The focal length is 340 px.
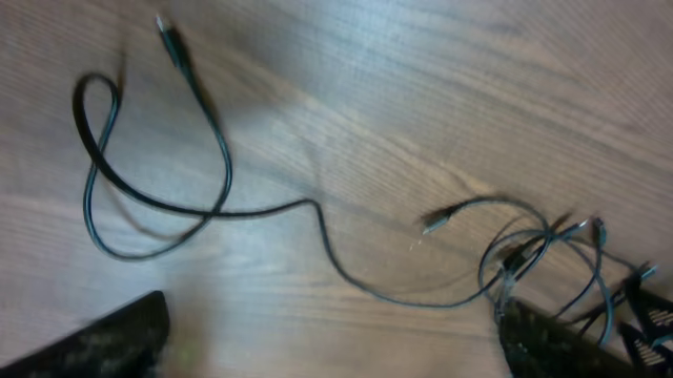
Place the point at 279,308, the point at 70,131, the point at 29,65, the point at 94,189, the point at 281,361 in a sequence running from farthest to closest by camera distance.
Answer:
the point at 281,361
the point at 279,308
the point at 94,189
the point at 70,131
the point at 29,65

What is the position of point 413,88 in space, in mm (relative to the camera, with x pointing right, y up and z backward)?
(61, 81, -272)

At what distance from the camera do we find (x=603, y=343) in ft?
1.70

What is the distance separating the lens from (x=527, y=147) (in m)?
0.32

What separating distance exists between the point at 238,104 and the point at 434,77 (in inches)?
6.07

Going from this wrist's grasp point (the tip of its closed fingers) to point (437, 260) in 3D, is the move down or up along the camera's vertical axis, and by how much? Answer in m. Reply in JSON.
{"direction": "down", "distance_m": 0.043}

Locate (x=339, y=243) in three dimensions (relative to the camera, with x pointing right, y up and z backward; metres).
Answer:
(0.002, -0.051, -0.333)

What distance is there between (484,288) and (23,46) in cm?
46.9

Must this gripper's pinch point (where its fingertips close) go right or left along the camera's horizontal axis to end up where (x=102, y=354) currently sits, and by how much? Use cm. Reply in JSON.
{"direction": "left", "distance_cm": 4.6}

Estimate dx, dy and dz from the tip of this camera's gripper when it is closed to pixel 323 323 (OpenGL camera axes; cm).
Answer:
(-1.5, -11.7, -28.9)

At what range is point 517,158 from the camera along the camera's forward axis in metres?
0.33

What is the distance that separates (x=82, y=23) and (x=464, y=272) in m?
0.40

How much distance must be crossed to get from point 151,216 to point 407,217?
228 millimetres

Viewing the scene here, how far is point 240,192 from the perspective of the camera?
11.29 inches

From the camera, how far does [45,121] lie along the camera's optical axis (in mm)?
233

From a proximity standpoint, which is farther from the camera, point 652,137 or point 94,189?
point 652,137

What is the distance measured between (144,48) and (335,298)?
0.937 ft

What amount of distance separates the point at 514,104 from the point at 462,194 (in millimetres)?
93

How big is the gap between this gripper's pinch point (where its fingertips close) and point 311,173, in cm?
20.3

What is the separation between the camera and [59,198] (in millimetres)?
261

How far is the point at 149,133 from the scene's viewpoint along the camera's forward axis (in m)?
0.25

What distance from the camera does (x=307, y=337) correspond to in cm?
39.1

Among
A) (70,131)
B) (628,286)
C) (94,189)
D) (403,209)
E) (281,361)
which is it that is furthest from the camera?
(628,286)

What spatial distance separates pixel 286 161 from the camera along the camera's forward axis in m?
0.28

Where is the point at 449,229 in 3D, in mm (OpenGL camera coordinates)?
(116, -40, -352)

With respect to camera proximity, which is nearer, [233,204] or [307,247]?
[233,204]

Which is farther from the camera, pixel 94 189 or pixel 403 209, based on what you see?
pixel 403 209
